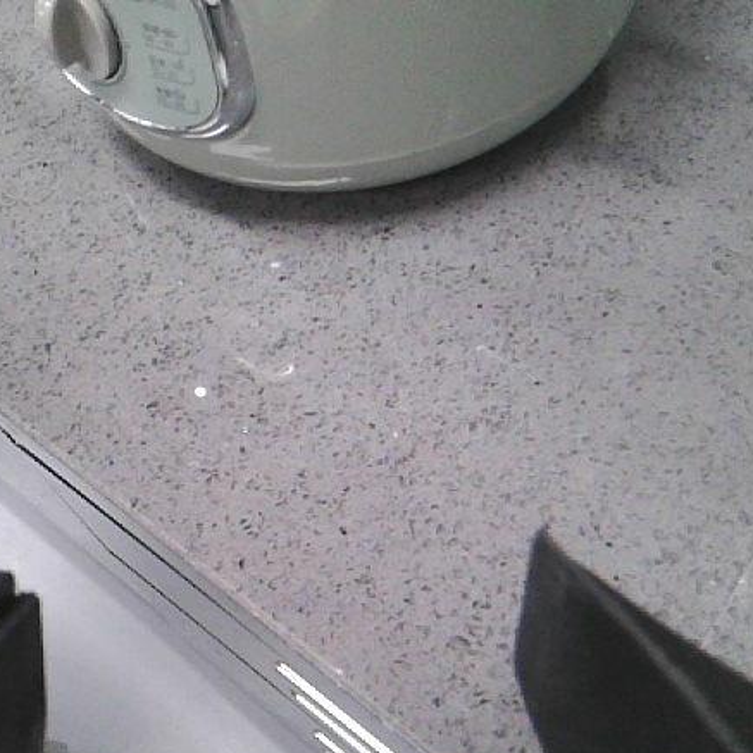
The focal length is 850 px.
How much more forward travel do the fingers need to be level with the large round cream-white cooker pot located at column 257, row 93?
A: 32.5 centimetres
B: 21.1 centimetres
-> B
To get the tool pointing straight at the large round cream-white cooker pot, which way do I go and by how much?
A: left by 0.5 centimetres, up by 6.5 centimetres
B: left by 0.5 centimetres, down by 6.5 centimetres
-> A
